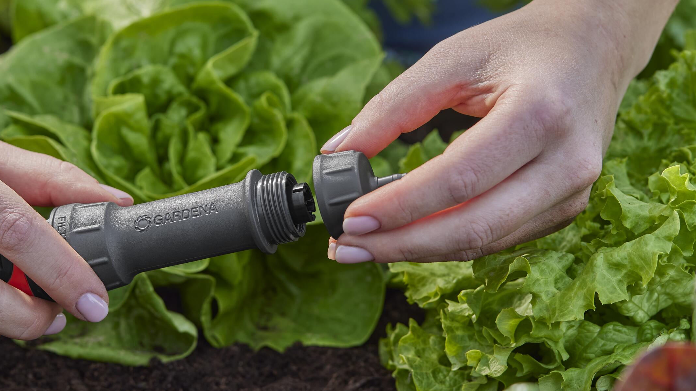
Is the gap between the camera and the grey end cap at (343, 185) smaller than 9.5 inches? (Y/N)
N
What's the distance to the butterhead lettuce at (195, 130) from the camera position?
24.8 inches
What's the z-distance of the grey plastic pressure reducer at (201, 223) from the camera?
19.2 inches
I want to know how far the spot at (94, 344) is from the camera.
23.3 inches
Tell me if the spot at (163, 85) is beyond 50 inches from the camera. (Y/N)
N
